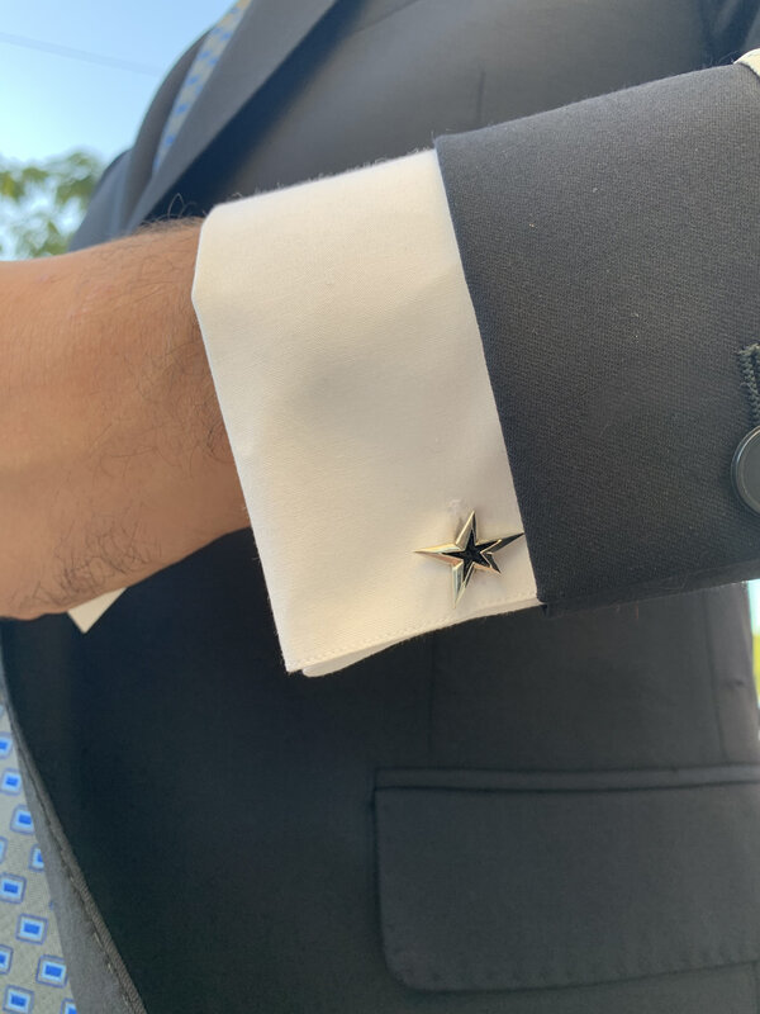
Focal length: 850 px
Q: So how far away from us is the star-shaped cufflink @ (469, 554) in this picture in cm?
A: 16.6
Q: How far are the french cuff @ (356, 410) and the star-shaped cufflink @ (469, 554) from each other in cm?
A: 3.6
